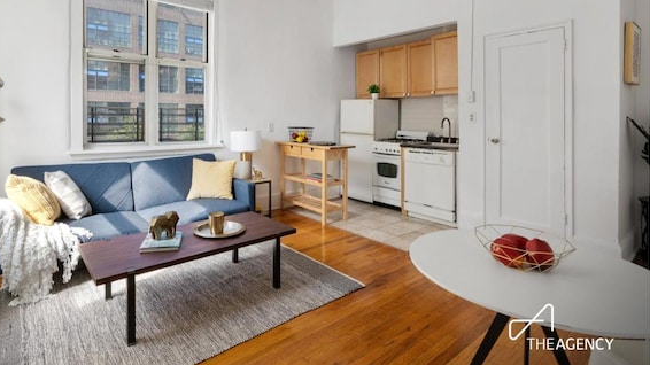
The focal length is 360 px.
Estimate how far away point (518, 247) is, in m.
1.16
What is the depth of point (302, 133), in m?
4.70
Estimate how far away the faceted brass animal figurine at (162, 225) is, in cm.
224.2
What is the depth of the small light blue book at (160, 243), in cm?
213.3
